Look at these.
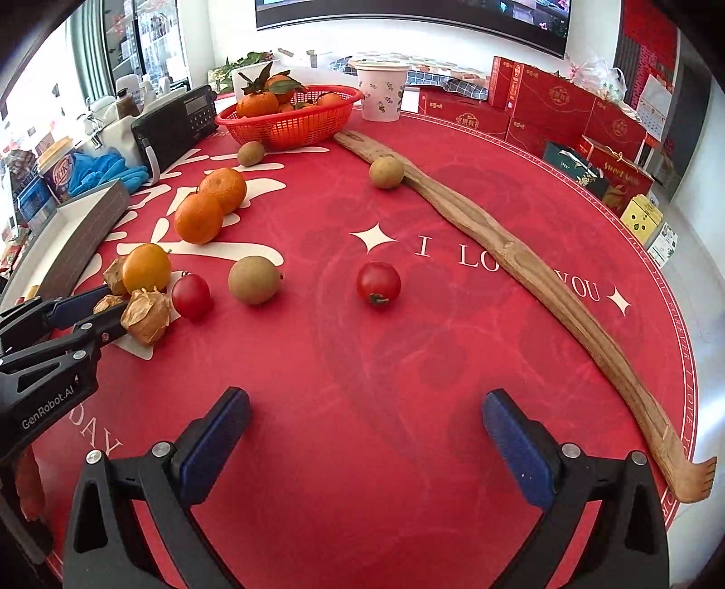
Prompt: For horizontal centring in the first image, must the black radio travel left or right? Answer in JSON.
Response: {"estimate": "right"}

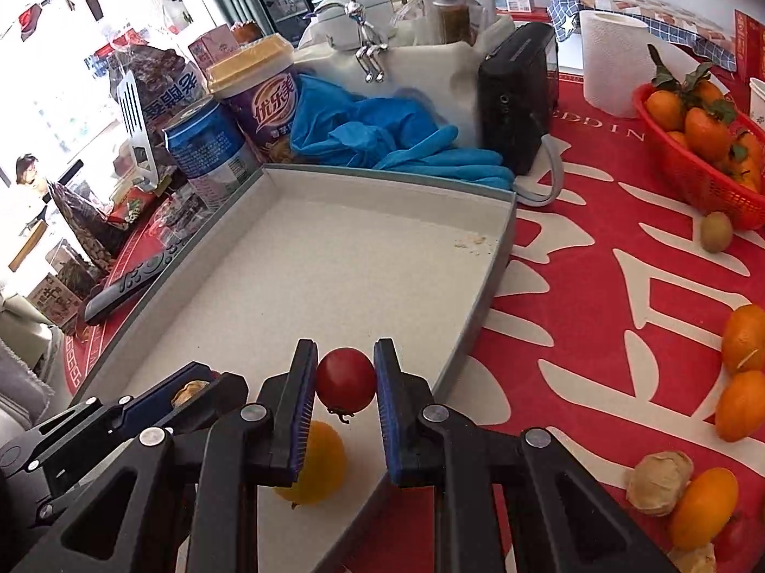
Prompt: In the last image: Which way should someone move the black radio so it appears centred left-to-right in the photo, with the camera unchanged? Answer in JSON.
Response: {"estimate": "left"}

